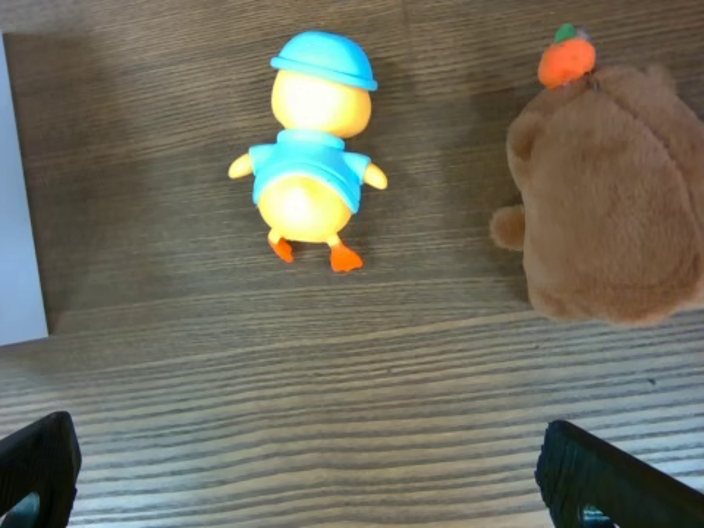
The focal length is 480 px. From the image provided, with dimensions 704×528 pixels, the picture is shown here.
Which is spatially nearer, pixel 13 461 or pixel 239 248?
pixel 13 461

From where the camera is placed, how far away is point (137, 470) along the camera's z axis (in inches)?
10.47

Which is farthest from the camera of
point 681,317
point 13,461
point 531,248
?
point 681,317

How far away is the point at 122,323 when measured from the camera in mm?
268

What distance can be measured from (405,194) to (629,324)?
0.12 meters

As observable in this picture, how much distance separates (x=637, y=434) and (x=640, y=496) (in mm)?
222

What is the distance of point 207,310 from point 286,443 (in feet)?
0.28

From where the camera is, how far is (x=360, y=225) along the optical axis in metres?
0.26

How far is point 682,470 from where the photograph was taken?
25.6 centimetres

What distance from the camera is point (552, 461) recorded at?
0.307 feet

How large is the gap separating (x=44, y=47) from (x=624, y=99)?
311mm

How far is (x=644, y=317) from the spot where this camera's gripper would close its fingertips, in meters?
0.16

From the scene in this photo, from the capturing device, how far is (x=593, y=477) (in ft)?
0.26

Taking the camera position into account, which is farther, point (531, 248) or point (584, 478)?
point (531, 248)

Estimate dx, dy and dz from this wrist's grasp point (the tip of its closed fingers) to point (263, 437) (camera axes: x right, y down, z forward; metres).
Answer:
(-0.043, 0.063, 0.169)

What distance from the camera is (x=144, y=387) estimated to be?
267 mm

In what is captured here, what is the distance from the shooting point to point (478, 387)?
0.854 ft

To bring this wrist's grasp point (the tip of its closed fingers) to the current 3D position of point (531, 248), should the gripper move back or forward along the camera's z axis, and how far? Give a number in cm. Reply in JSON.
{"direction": "forward", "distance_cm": 13.1}

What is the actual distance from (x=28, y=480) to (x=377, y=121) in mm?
233

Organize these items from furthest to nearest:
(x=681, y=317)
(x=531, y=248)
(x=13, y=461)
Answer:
(x=681, y=317) → (x=531, y=248) → (x=13, y=461)

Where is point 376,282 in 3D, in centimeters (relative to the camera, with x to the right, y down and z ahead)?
(1.3, 1.0, 26.3)

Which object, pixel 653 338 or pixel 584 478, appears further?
pixel 653 338

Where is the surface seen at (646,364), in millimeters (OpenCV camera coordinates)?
(152, 52, 258)

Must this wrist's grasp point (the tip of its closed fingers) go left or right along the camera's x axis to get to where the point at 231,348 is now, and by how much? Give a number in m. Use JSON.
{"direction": "left", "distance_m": 0.061}

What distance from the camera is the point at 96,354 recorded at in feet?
0.88

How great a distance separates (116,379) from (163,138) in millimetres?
143

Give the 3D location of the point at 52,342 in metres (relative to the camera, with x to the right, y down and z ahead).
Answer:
(-0.179, 0.047, 0.270)
